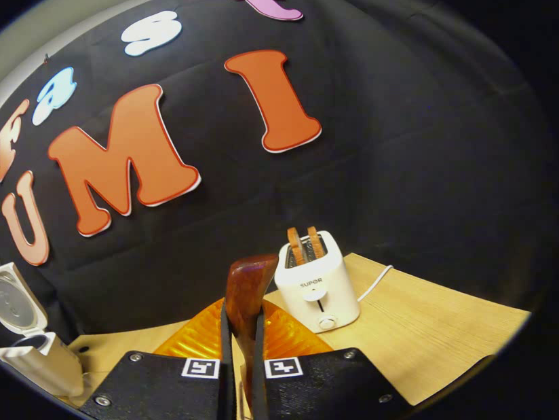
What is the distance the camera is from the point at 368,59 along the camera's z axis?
16.15 inches

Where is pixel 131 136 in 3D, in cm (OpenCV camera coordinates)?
(-31.5, -18.3, 36.7)

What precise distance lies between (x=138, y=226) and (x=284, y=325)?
436 millimetres

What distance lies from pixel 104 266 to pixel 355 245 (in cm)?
68.4

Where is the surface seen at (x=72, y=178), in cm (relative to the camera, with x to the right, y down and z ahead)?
(-46.8, -8.1, 32.6)

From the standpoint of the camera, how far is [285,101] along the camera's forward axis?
1.467 ft

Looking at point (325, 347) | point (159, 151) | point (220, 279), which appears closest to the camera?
point (325, 347)

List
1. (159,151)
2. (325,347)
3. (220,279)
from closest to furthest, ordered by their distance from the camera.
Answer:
(325,347), (159,151), (220,279)

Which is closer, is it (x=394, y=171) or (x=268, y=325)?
(x=268, y=325)

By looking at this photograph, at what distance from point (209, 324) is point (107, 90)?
23.65 inches

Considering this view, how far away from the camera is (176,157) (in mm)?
408

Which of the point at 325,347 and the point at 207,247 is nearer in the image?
the point at 325,347

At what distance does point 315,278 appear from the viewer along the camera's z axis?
31.6cm

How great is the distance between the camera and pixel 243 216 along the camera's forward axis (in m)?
0.476

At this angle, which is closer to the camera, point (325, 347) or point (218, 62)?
point (325, 347)

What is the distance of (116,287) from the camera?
1.365 ft

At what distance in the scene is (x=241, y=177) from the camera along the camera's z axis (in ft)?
1.505

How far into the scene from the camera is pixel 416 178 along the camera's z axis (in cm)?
47.2

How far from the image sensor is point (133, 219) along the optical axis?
398mm

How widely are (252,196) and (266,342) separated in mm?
406

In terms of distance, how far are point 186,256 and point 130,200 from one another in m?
0.191

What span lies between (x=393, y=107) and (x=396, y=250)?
428 mm

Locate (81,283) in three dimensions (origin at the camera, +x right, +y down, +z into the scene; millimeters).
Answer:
(-532, 244, 380)
